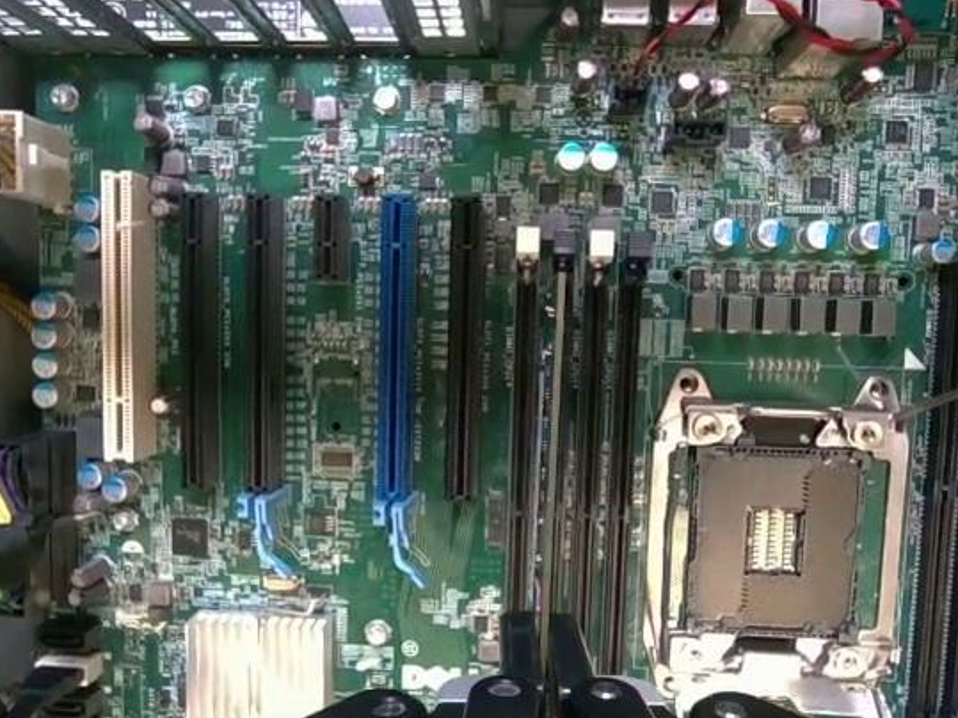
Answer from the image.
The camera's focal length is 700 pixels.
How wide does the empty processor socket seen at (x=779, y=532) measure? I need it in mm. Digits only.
48
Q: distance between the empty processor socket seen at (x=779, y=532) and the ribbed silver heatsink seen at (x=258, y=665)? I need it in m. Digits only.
0.167
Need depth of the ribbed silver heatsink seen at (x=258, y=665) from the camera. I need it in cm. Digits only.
21.7
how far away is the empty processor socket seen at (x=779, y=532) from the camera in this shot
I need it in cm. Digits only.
21.4
